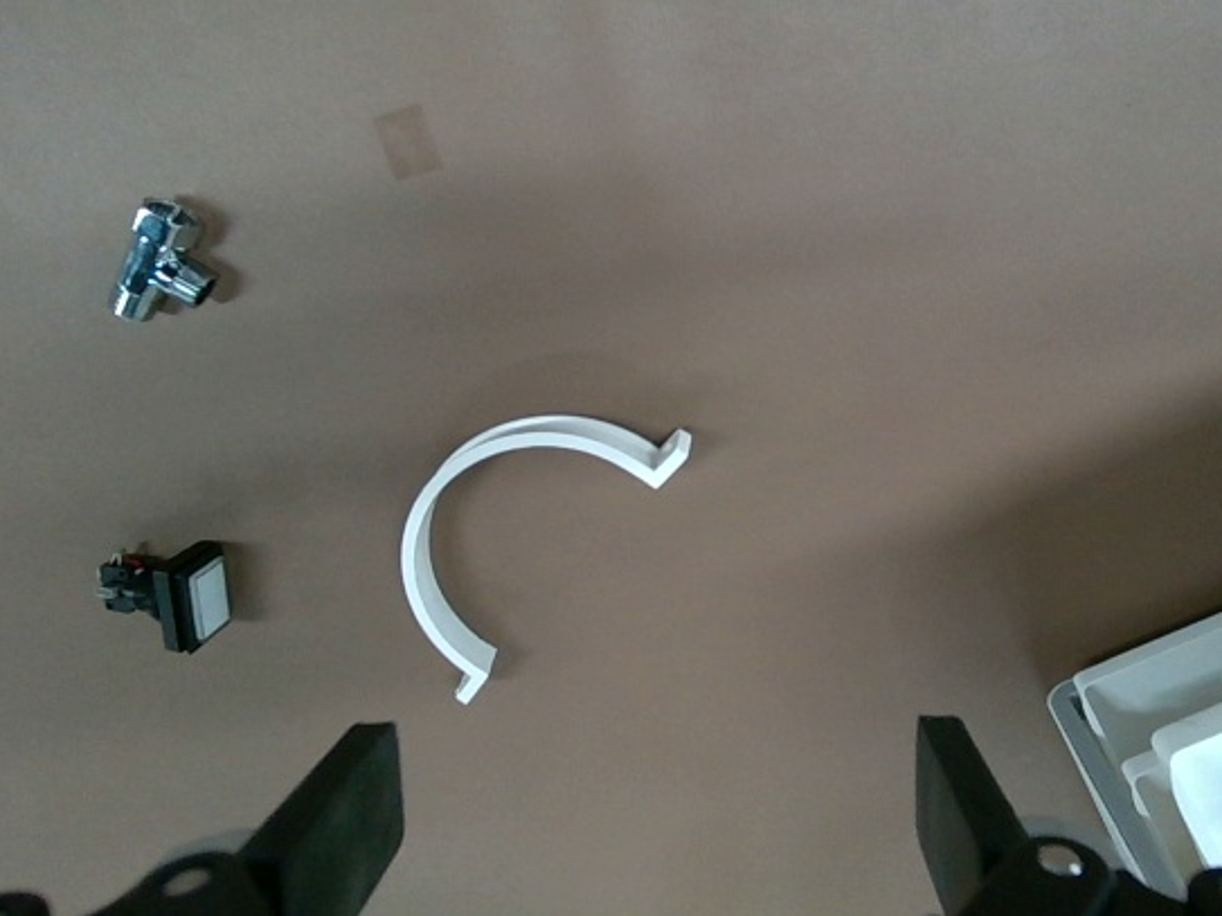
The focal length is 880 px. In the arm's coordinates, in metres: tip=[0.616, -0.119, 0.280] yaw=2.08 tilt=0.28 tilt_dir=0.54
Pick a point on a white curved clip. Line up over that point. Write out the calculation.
White curved clip: pixel (460, 478)
Where the gripper would land: (689, 324)
Error right in the picture ~ -0.122 m
Error up in the picture ~ -0.079 m
Picture right, in the arm's axes = (cos(yaw), sin(yaw)) = (cos(2.08), sin(2.08)) = (-0.487, 0.873)
Picture up, in the arm's axes = (-sin(yaw), cos(yaw)) = (-0.873, -0.487)
Move = error right * picture right + error up * picture up = -0.122 * (-0.487, 0.873) + (-0.079) * (-0.873, -0.487) = (0.128, -0.068) m
New position = tip + move = (0.616, -0.119) + (0.128, -0.068) = (0.744, -0.187) m
Length of the move = sqrt(0.128**2 + (-0.068)**2) = 0.145 m
Lined up already (within 0.02 m)? 0.145 >= 0.02, so no
